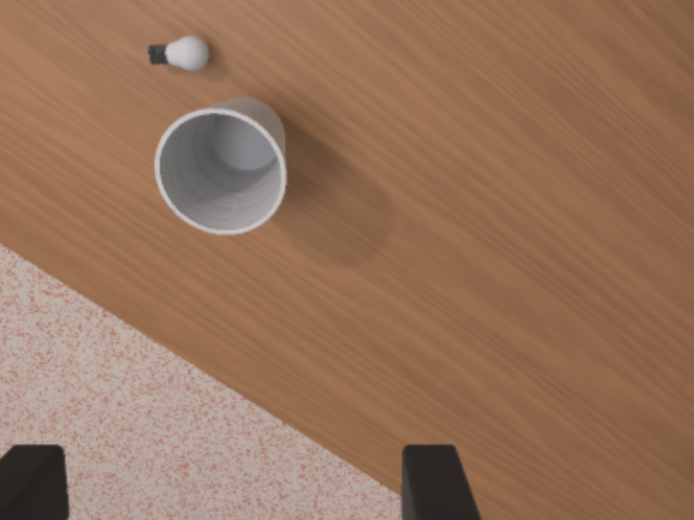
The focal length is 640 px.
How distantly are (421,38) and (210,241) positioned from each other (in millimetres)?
226

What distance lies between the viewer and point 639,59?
0.438 metres

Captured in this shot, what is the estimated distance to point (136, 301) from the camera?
542mm

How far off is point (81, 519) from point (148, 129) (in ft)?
4.760

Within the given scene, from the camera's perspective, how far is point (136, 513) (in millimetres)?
1591

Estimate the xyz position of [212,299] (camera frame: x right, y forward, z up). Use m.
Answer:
(-0.114, 0.538, -0.033)

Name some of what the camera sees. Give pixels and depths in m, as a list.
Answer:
- cup (224,165): 0.475 m
- bulb (181,54): 0.426 m

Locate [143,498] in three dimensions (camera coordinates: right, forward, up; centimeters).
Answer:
(-49.6, 156.6, -58.1)

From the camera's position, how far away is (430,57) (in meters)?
0.443

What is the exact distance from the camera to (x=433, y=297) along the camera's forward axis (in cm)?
52.9

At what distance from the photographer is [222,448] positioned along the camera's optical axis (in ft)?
4.869

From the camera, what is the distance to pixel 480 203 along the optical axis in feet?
1.607

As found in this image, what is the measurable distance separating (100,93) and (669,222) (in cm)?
43.9

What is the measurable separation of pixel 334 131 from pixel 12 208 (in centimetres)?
26.7

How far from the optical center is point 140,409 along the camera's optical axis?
4.732 feet
